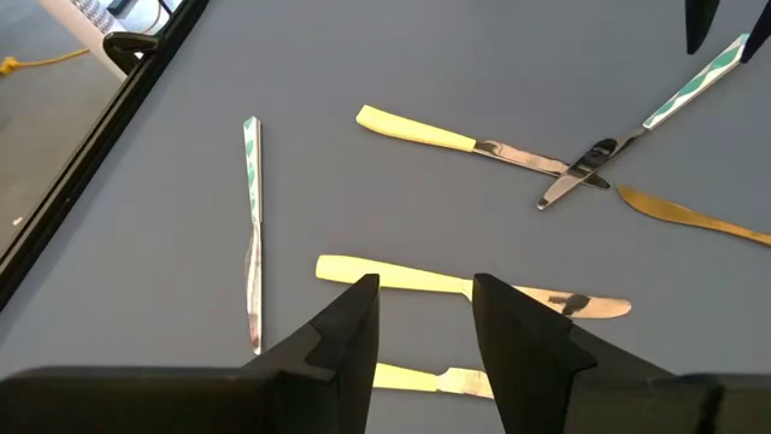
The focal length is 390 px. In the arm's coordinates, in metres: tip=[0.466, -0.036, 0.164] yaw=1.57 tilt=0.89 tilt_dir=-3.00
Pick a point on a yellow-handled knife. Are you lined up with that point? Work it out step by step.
Yellow-handled knife: pixel (341, 269)
Going straight down, the gripper lands at: (452, 378)
Offset right in the image: about -0.074 m
Offset up in the image: about 0.077 m
Image right, in the arm's axes = (cos(yaw), sin(yaw)) = (cos(1.57), sin(1.57)) = (0.001, 1.000)
Image up, in the arm's axes = (-sin(yaw), cos(yaw)) = (-1.000, 0.001)
Move = offset right * image right + offset up * image up = -0.074 * (0.001, 1.000) + 0.077 * (-1.000, 0.001) = (-0.077, -0.074) m
Target = tip + move = (0.466, -0.036) + (-0.077, -0.074) = (0.389, -0.110) m
Distance to move = sqrt((-0.077)^2 + (-0.074)^2) = 0.107 m
Lined up (within 0.02 m)? 0.107 >= 0.02, so no
